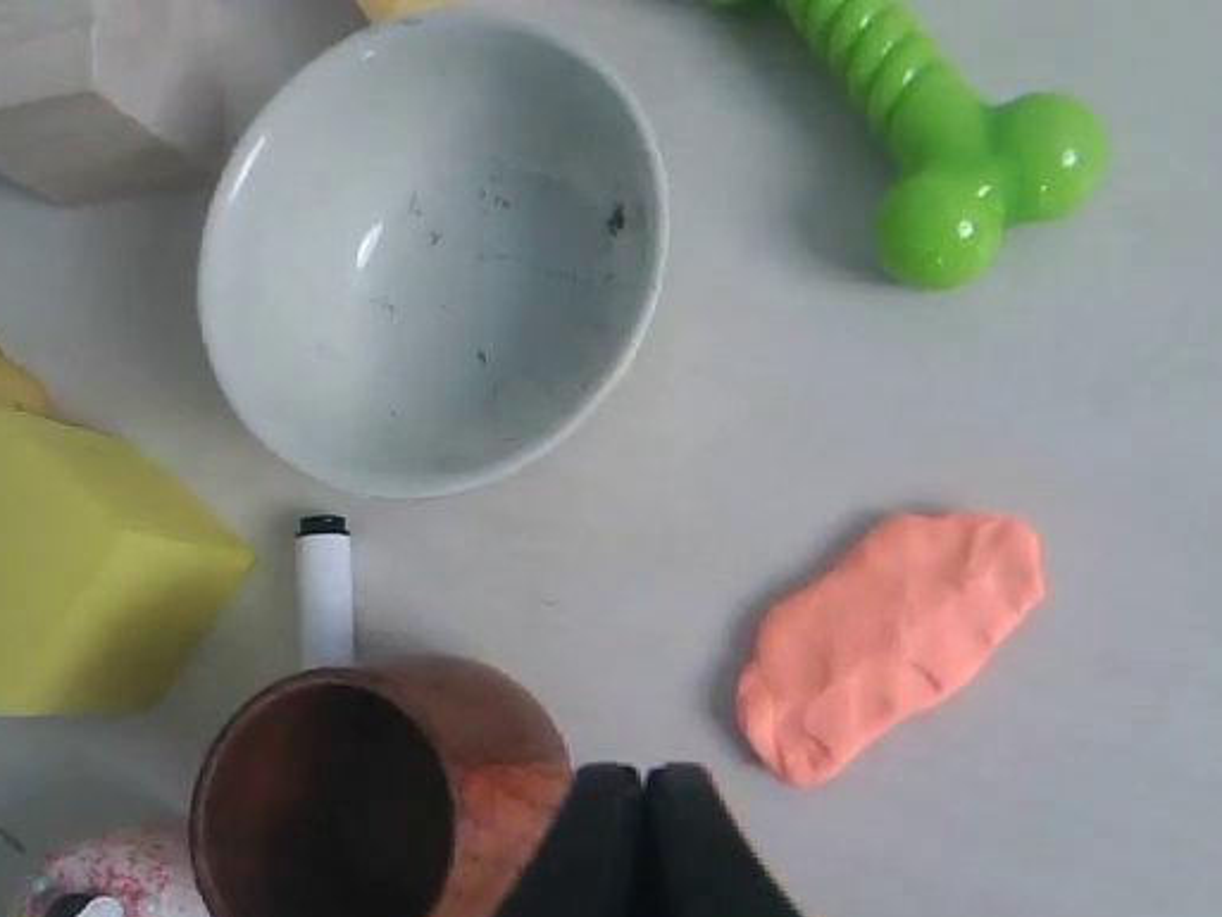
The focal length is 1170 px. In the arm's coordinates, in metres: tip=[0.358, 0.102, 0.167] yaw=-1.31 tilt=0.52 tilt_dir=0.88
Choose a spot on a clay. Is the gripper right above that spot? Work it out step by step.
Clay: at (877, 641)
Spot straight below the gripper: (848, 708)
Gap right in the picture ≈ 0.006 m
Gap up in the picture ≈ 0.016 m
Picture right, in the arm's axes = (cos(yaw), sin(yaw)) = (cos(-1.31), sin(-1.31)) = (0.258, -0.966)
Picture up, in the arm's axes = (-sin(yaw), cos(yaw)) = (0.966, 0.258)
Move = gap right × picture right + gap up × picture up = 0.006 × (0.258, -0.966) + 0.016 × (0.966, 0.258) = (0.017, -0.002) m
Goal = tip + move = (0.358, 0.102) + (0.017, -0.002) = (0.375, 0.100) m
Length of the move = √(0.017² + (-0.002)²) = 0.017 m
Lined up (within 0.02 m)? 0.017 < 0.02, so yes
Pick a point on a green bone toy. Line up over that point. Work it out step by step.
Green bone toy: at (982, 167)
Spot straight below the gripper: (848, 708)
Gap right in the picture ≈ 0.031 m
Gap up in the picture ≈ 0.131 m
Picture right, in the arm's axes = (cos(yaw), sin(yaw)) = (cos(-1.31), sin(-1.31)) = (0.258, -0.966)
Picture up, in the arm's axes = (-sin(yaw), cos(yaw)) = (0.966, 0.258)
Move = gap right × picture right + gap up × picture up = 0.031 × (0.258, -0.966) + 0.131 × (0.966, 0.258) = (0.135, 0.004) m
Goal = tip + move = (0.358, 0.102) + (0.135, 0.004) = (0.493, 0.106) m
Length of the move = √(0.135² + 0.004²) = 0.135 m
Lined up before moving (within 0.02 m)? 0.135 ≥ 0.02, so no
